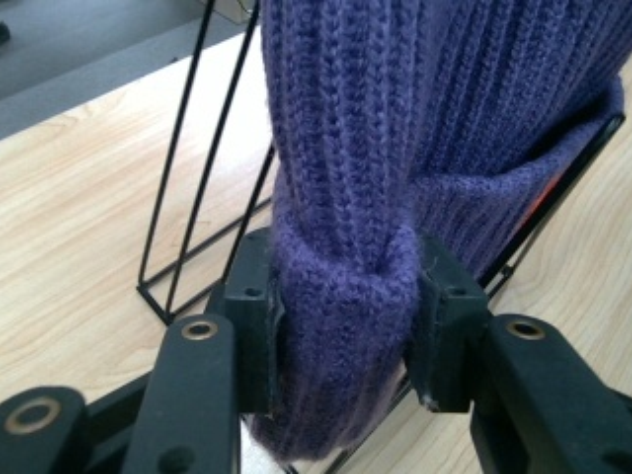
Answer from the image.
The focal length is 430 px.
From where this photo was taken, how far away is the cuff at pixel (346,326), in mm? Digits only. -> 80
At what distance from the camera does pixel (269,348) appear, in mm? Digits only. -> 76
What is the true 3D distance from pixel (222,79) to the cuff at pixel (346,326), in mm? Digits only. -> 378
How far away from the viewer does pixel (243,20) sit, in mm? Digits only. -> 1597
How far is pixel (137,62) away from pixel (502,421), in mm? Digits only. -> 1602
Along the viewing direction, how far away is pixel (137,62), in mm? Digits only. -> 1404
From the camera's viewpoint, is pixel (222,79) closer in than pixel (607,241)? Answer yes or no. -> No.
